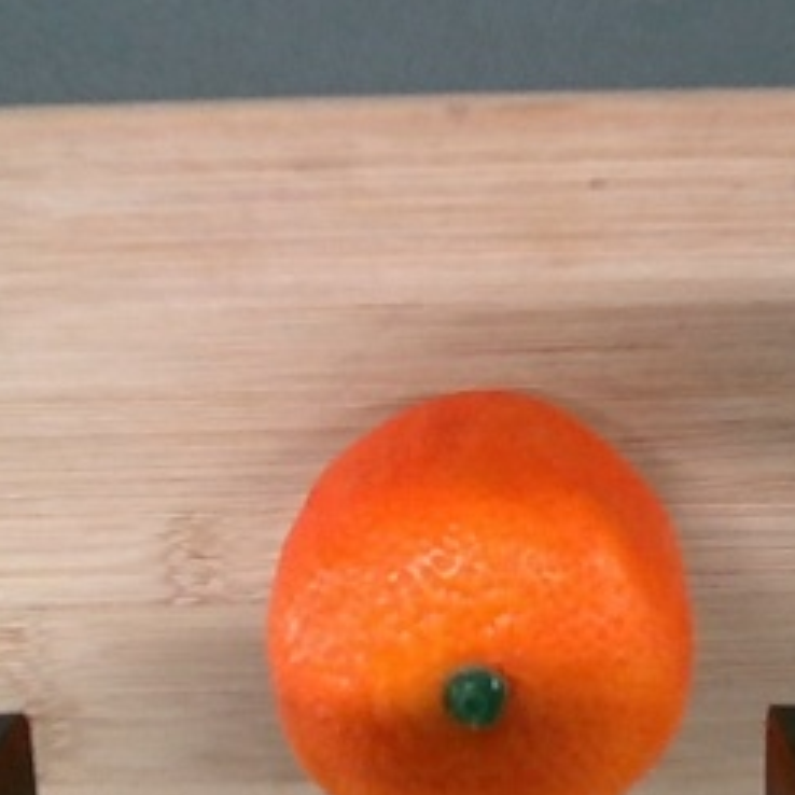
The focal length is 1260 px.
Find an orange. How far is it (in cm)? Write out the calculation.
Location: (479, 612)
Opposite edges: (269, 620), (689, 620)
Size in pixels = 689 - 269 = 420 px
True size ≈ 6.4 cm
Distance = focal length * true size / size in pixels = 1260 * 6.4 / 420 = 19.2 cm
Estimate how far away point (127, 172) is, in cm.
21.7
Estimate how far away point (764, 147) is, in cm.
21.7
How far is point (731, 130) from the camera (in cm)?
21.6
